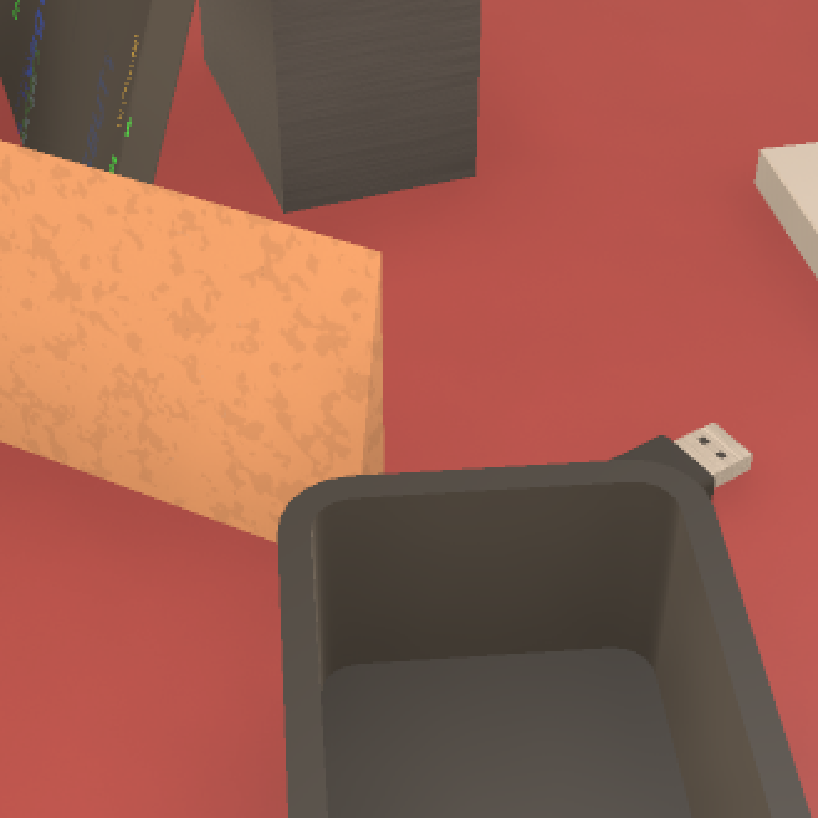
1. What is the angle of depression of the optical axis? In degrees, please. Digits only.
41
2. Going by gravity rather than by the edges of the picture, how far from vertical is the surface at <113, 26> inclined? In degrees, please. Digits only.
18
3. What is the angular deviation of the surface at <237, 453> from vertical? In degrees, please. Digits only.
12
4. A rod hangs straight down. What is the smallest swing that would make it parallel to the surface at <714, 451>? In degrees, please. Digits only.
89
